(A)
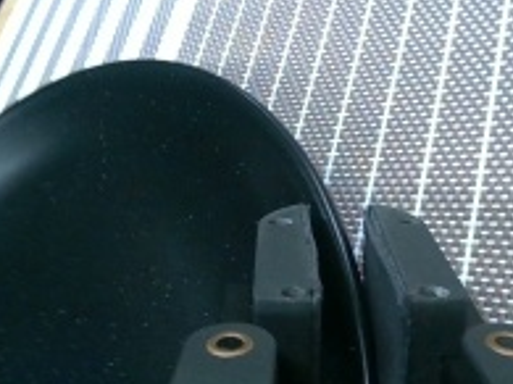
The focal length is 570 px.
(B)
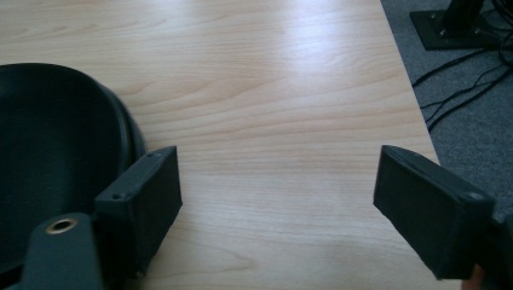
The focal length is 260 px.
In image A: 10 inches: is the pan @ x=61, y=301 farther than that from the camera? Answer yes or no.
No.

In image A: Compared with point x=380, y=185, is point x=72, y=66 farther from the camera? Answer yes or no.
Yes.

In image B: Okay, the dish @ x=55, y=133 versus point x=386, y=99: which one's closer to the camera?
The dish @ x=55, y=133.

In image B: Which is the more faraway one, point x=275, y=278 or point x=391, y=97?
Point x=391, y=97.

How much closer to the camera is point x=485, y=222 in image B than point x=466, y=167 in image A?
2.4 inches.

